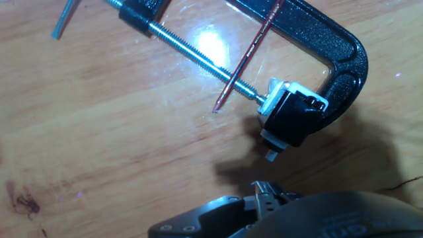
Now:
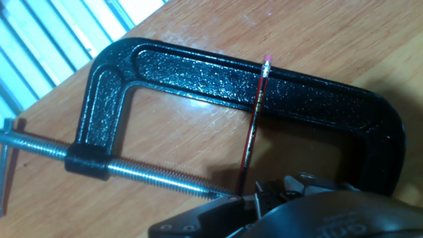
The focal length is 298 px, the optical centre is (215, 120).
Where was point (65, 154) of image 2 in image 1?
[121, 4]
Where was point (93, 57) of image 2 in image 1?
out of view
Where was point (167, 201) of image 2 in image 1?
[181, 70]
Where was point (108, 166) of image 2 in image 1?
[149, 23]
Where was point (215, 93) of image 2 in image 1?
out of view
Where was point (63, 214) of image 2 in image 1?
[102, 53]
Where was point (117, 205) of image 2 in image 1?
[143, 60]
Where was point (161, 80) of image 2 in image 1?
out of view
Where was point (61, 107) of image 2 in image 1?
out of view
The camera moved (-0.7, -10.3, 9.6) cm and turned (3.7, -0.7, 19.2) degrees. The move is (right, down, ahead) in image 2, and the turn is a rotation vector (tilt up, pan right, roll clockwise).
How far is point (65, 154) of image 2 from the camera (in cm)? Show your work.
Same point in image 1: (121, 4)
Lens distortion: small
Corrected for the turn = (121, 4) rotated by (-3.7, 0.7, -19.2) degrees = (98, 61)
Parallax in y = 61 - 154 = -93 px
Pixels from centre = 61 - 120 = -59 px
Depth = (focal length * move down - pixels from centre * move ahead) / parallax = (298 * (-10.3) - (-59) * 9.6) / (-93) = (-3069.4 - (-566.4)) / (-93) = -2503 / (-93) = 26.9 cm
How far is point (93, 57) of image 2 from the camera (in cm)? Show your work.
Same point in image 1: out of view, so can't triangulate
Estimated depth ~ 29.1 cm
